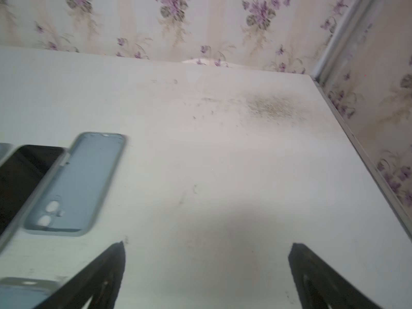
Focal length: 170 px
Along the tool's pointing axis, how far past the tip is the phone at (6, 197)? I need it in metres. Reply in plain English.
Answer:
Depth-wise, along the approach, the phone at (6, 197) lies in front of the fingers by 0.109 m.
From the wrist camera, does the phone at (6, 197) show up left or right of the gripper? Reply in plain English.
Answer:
In this image, the phone at (6, 197) sits on the gripper's left.
